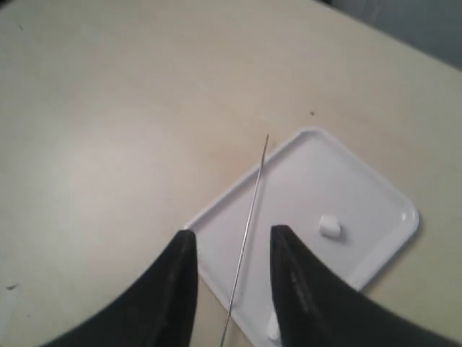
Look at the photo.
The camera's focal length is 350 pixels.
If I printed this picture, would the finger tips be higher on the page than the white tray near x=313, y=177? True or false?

false

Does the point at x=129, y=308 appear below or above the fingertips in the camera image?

below

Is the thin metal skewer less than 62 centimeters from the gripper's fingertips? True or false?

true

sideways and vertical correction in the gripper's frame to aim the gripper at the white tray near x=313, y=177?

right: 11.7 centimeters, down: 12.2 centimeters

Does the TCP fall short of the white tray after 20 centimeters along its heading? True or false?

true

